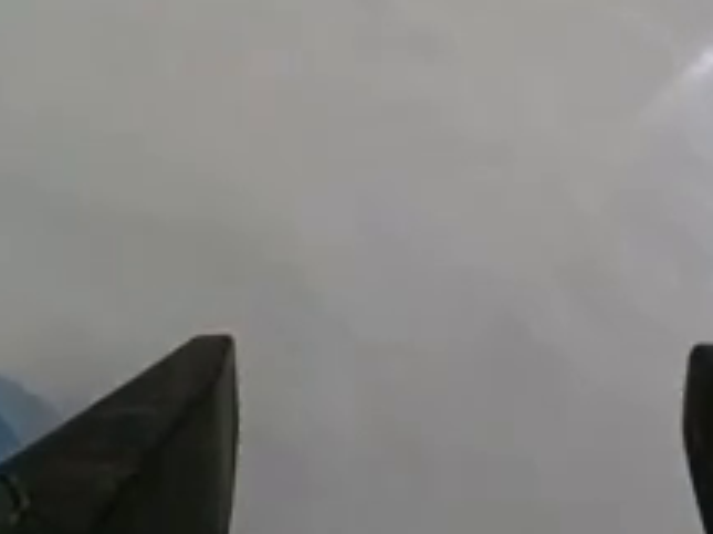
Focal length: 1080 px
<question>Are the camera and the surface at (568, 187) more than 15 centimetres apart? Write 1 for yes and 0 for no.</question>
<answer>1</answer>
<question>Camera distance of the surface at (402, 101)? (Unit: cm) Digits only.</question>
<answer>33.8</answer>
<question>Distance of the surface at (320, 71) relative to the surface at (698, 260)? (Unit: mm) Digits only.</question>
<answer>132</answer>
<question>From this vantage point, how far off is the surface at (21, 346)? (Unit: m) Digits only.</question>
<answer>0.377</answer>
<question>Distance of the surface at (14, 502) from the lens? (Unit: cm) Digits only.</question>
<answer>7.3</answer>
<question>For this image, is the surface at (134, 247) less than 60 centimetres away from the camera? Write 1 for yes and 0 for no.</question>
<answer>1</answer>
